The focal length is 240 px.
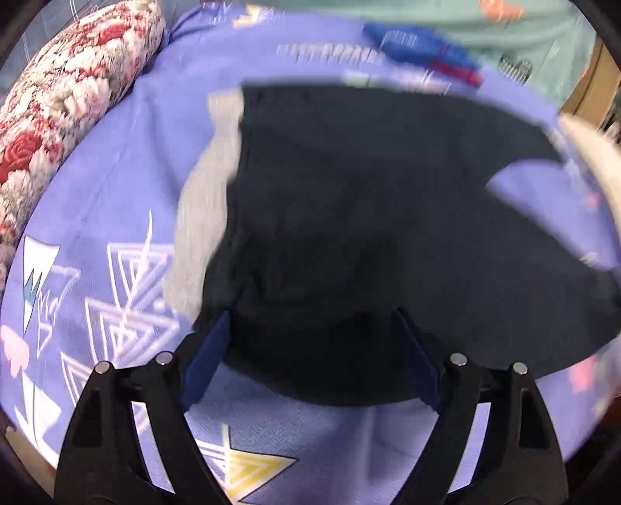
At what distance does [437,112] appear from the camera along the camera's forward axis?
0.673 feet

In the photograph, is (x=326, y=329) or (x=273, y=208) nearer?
(x=326, y=329)

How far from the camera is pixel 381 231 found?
144 millimetres

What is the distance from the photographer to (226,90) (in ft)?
0.775

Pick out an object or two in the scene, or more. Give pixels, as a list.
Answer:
- floral pillow (58, 97)
- purple patterned bed sheet (101, 187)

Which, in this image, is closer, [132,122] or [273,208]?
[273,208]

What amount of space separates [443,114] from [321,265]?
226 mm

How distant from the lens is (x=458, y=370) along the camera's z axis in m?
0.062

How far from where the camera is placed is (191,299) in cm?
12.3

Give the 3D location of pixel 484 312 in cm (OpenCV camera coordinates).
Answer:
(11.6, 4.2, 12.4)

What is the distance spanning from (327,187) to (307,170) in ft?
0.064

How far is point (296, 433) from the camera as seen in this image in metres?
0.092

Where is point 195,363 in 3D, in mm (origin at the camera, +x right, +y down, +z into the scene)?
(-40, 40, 70)

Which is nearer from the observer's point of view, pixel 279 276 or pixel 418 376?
pixel 418 376

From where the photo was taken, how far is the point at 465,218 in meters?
0.155

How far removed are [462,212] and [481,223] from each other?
21 millimetres

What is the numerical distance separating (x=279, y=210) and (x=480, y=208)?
0.531 feet

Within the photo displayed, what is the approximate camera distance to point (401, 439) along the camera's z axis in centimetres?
8.9
